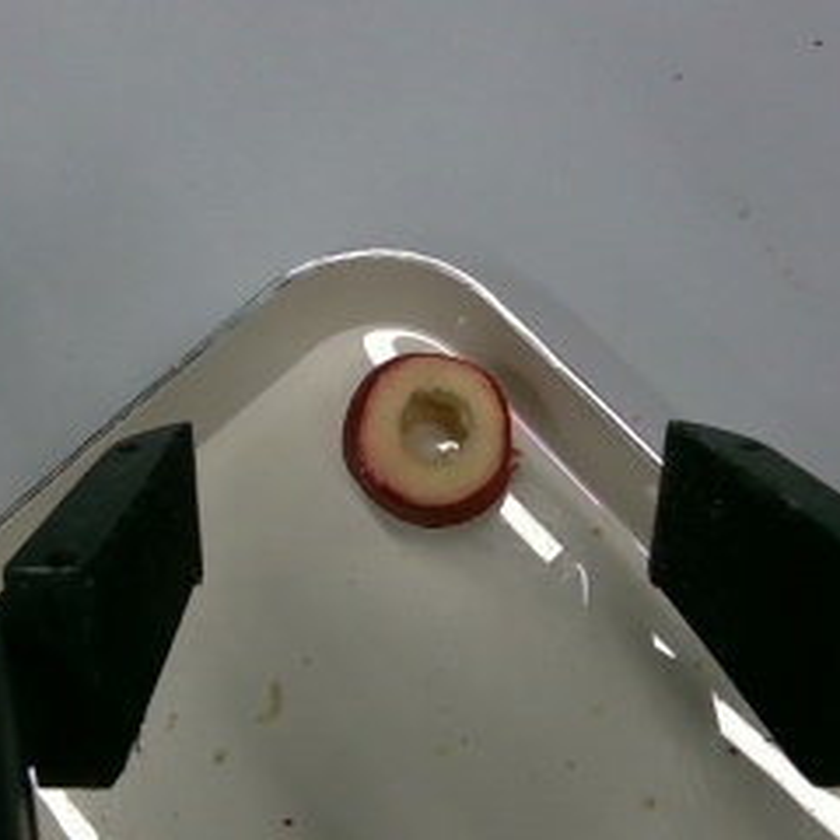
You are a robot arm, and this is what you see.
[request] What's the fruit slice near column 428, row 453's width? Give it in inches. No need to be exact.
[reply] That'd be about 1 inch.
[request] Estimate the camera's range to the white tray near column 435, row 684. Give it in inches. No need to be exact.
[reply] 5 inches or so.
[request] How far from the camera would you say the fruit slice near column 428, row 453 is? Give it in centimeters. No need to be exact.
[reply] Close to 13 centimeters.
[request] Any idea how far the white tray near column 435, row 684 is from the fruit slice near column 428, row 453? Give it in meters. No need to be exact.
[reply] Somewhere around 0.04 meters.
